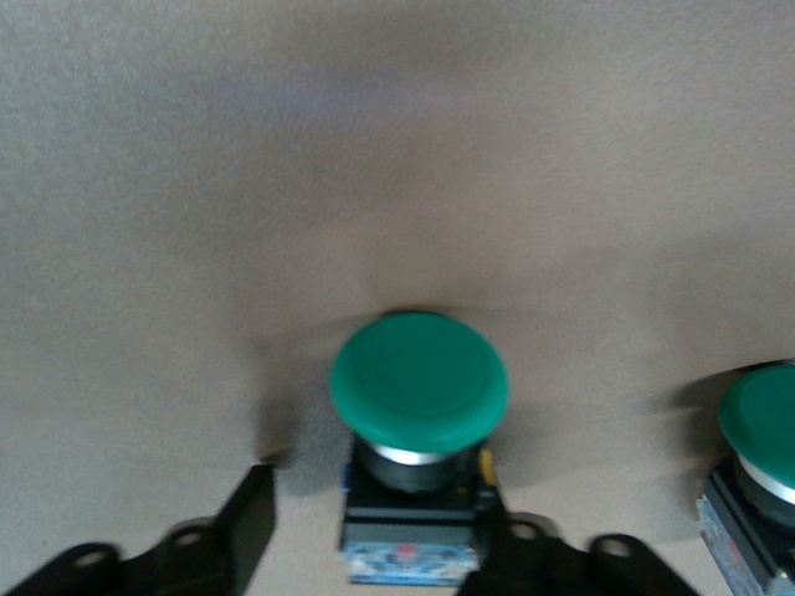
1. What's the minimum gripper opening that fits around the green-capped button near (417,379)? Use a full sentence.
The true width of the green-capped button near (417,379) is 3.9 centimeters.
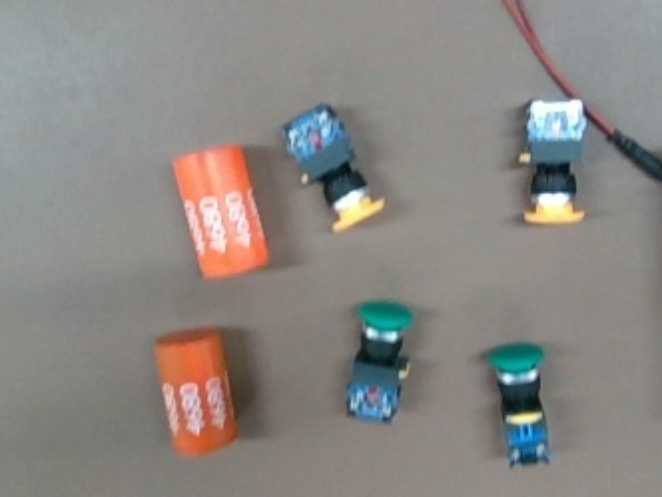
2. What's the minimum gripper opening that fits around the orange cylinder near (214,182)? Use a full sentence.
The true width of the orange cylinder near (214,182) is 4.4 centimeters.
